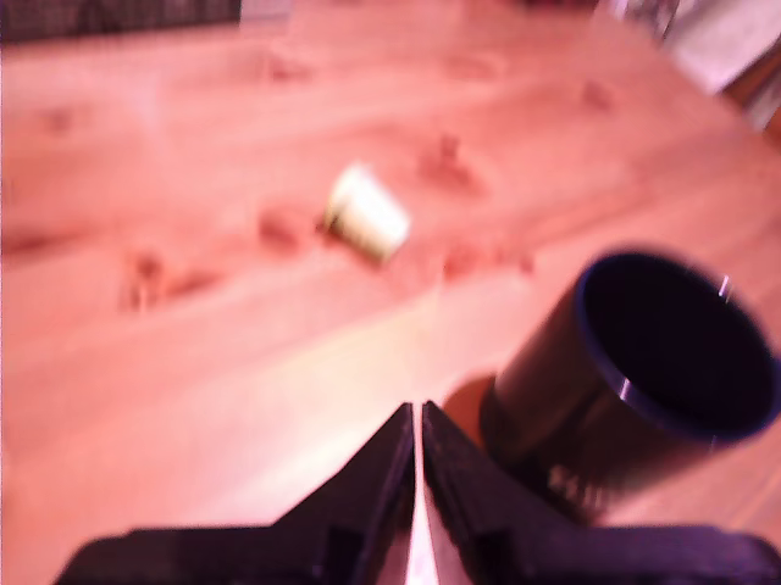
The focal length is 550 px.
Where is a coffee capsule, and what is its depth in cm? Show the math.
Location: (365, 215)
Endpoints: (332, 188), (407, 238)
Span in pixels = sqrt((407 - 332)**2 + (238 - 188)**2) = 90 px
True span ~ 5.4 cm
Depth = focal length * true span / span in pixels = 550 * 5.4 / 90 = 33.0 cm
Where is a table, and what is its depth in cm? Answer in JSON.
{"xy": [184, 365], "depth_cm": 24.4}
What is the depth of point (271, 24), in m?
0.411
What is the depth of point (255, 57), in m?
0.385
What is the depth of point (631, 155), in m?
0.441
